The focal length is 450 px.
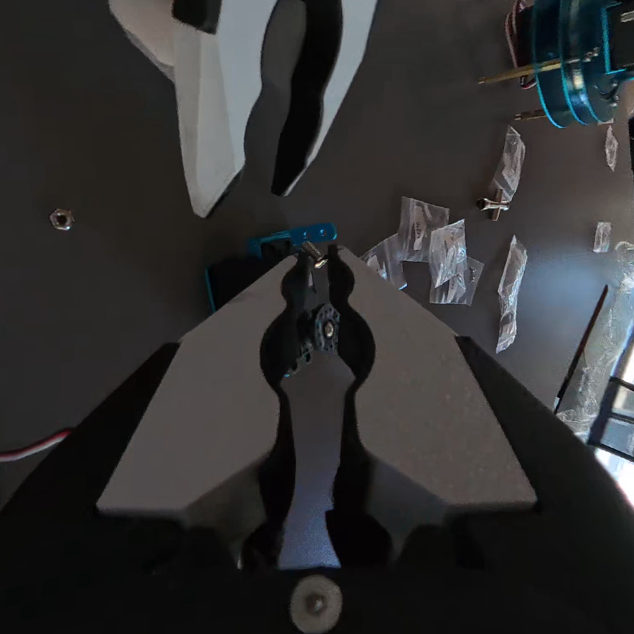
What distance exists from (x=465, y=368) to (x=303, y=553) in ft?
0.76

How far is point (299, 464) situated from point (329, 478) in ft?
0.10

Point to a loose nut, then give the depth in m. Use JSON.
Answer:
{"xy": [61, 219], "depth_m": 0.159}

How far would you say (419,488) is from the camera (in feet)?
0.22

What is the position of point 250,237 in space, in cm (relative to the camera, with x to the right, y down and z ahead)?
(-3.2, -3.9, 21.4)

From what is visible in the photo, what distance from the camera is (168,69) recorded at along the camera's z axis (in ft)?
0.45

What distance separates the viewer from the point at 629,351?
390.6cm

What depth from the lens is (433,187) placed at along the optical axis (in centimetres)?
31.1

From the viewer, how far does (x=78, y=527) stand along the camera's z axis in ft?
0.21

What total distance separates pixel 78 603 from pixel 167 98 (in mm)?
175

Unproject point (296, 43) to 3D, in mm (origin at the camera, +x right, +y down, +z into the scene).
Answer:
(-10, -133, 209)

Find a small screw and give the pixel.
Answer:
(313, 251)

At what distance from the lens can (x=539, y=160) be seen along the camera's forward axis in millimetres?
426

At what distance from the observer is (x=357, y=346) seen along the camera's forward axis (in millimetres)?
101

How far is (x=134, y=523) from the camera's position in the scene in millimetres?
65
